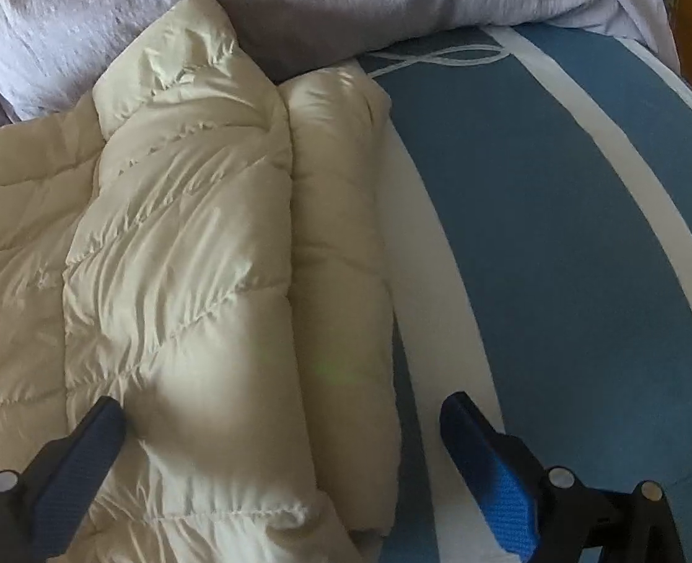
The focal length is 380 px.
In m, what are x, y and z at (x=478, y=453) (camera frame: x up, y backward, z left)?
(-0.044, -0.088, -0.036)

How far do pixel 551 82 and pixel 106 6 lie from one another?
0.26 meters

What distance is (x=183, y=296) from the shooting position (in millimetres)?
101

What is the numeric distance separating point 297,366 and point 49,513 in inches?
2.89

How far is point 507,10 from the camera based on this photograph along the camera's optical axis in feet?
0.64

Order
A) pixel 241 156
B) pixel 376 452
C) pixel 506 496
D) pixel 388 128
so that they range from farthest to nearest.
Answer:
pixel 388 128 > pixel 241 156 > pixel 376 452 > pixel 506 496

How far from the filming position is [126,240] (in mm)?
121

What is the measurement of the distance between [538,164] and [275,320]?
143mm

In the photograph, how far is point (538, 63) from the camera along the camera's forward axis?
7.75 inches

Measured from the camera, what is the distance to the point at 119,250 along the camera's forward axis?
121 mm

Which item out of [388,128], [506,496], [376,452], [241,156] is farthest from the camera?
[388,128]

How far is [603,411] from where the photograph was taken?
0.10 meters

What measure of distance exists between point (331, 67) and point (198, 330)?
20.6cm

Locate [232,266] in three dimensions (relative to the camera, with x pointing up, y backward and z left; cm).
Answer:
(0.4, -10.0, 3.0)

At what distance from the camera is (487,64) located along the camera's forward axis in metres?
0.20

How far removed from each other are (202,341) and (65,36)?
8.50 inches

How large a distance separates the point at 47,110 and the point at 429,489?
0.33m

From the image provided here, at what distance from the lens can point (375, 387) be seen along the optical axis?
101 millimetres

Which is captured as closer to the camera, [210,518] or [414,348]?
[210,518]

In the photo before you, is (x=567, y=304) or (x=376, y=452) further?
(x=567, y=304)

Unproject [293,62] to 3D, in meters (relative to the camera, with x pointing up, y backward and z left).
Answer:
(0.139, -0.213, 0.028)

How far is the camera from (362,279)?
4.46 inches

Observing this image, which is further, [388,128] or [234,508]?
[388,128]
